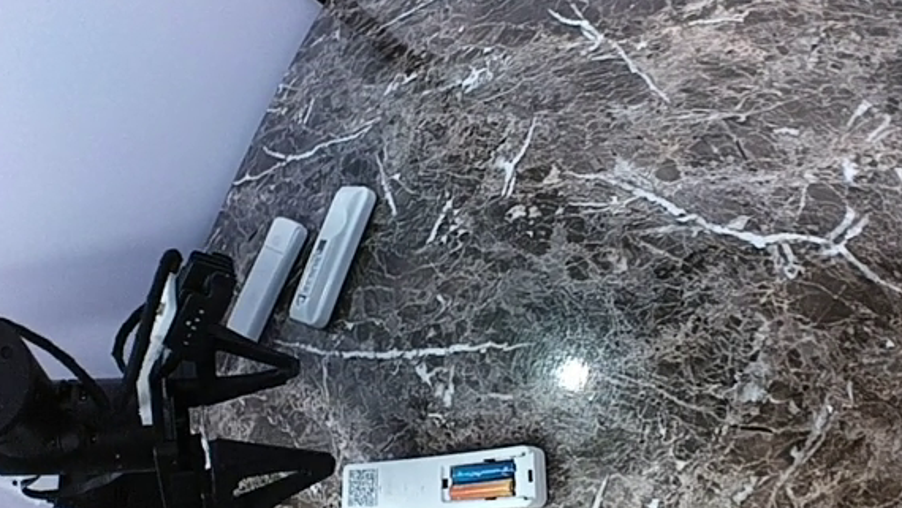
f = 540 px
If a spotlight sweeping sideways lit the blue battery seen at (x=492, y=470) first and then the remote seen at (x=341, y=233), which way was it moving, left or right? Left.
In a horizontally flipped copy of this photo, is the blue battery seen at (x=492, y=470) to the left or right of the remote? Left.
